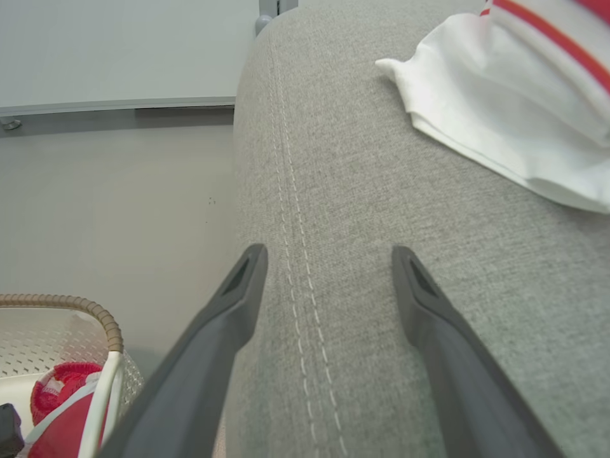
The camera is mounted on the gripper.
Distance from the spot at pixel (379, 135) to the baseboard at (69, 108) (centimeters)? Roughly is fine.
~77 centimeters
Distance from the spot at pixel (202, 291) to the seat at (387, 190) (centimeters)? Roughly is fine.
~41 centimeters
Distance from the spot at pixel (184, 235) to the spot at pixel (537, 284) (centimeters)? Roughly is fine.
~52 centimeters
